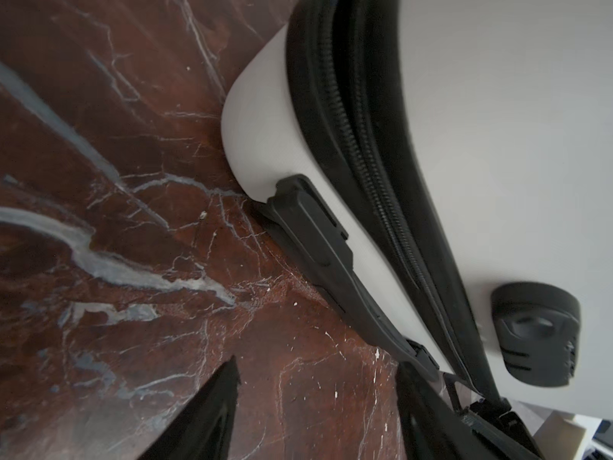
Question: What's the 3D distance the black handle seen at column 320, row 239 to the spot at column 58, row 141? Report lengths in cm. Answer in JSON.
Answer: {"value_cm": 12.2}

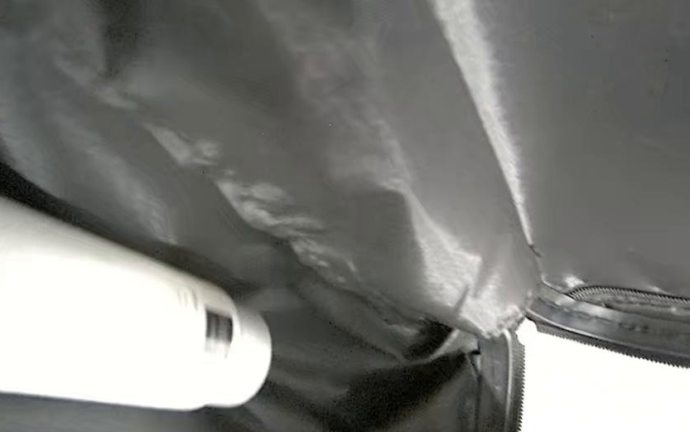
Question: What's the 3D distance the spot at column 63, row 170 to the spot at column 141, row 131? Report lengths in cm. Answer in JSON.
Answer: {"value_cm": 2.4}

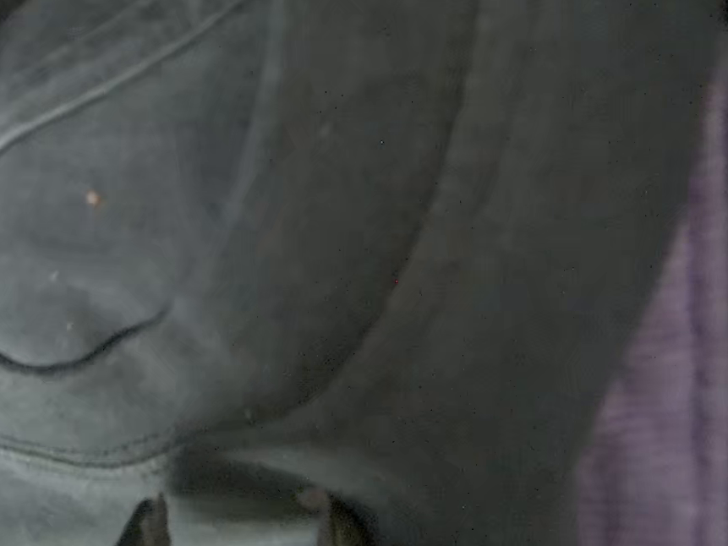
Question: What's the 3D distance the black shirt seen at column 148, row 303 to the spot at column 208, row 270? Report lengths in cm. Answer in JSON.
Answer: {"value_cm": 1.4}

